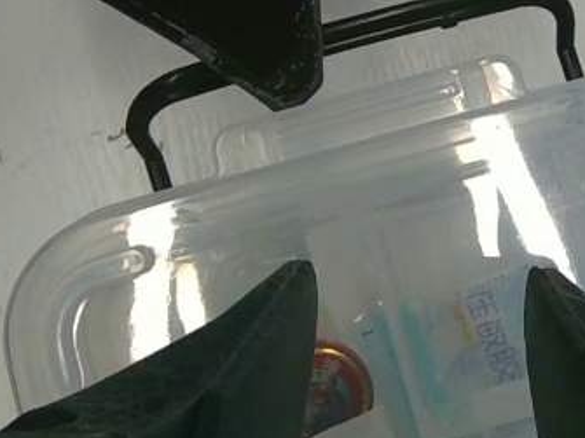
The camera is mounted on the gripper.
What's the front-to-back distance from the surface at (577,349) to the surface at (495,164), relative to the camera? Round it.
0.05 m
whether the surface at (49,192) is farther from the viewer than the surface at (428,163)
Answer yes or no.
Yes
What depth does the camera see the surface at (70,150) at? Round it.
0.30 m
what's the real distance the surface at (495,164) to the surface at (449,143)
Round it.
0.01 m
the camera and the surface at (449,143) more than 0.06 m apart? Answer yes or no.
Yes
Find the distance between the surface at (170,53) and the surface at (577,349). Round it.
0.23 m
